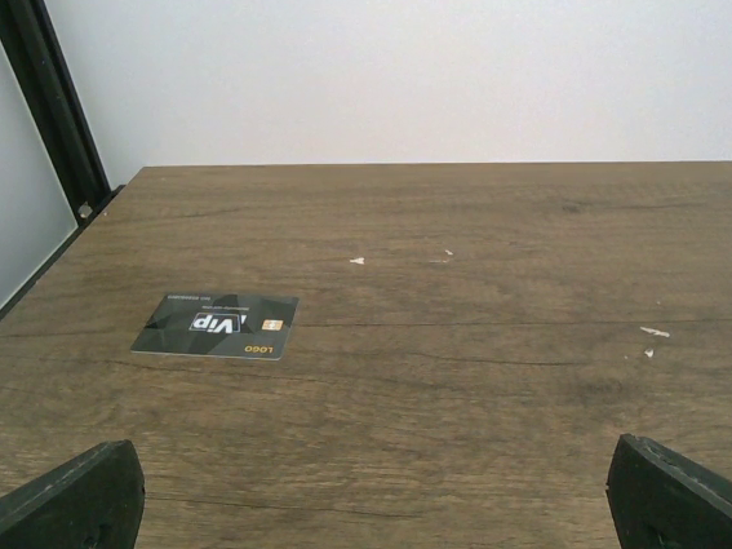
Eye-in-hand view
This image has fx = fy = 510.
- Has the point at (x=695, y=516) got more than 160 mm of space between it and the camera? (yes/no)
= No.
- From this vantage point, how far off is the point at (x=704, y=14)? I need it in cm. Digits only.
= 39.7
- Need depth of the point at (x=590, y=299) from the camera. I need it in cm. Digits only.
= 30.5
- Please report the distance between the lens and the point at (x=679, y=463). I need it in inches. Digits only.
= 3.0
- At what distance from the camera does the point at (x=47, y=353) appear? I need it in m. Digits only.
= 0.278
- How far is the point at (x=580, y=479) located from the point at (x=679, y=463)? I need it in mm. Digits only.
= 147
